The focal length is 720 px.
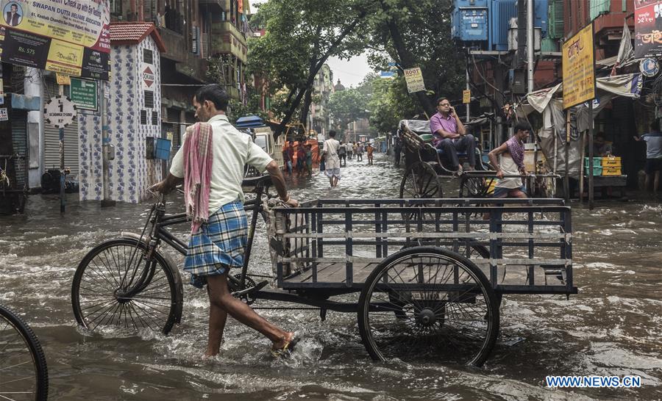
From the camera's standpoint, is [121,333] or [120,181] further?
[120,181]

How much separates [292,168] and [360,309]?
28.3 metres

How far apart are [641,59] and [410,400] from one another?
46.1 ft

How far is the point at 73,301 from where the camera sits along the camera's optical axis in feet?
17.4

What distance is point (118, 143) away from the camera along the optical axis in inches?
717

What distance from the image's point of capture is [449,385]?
160 inches

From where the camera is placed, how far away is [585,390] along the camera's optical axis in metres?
3.99

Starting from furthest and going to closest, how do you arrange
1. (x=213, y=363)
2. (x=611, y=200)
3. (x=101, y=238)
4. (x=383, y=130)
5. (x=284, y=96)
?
(x=383, y=130) → (x=284, y=96) → (x=611, y=200) → (x=101, y=238) → (x=213, y=363)

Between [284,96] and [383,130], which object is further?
[383,130]

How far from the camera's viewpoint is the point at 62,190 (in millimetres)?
14938

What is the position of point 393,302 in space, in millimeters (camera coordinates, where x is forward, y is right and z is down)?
(4539, 392, 643)

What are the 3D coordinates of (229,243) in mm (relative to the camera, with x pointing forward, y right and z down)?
(4434, -623, 265)

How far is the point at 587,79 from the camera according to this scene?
1427 cm

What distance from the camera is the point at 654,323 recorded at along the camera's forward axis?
5441 mm

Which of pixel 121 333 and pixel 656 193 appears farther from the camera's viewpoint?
pixel 656 193

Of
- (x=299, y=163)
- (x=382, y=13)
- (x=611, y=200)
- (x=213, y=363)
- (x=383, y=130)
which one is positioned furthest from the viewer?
(x=383, y=130)

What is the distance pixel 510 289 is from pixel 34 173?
70.3 feet

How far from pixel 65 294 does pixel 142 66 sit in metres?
12.8

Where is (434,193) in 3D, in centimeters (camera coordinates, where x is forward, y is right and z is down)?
(1198, 172, -12)

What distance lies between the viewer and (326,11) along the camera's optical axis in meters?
29.1

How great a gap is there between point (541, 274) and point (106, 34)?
1441 centimetres

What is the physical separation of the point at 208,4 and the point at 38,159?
15703mm

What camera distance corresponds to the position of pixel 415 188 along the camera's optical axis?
11.7 metres
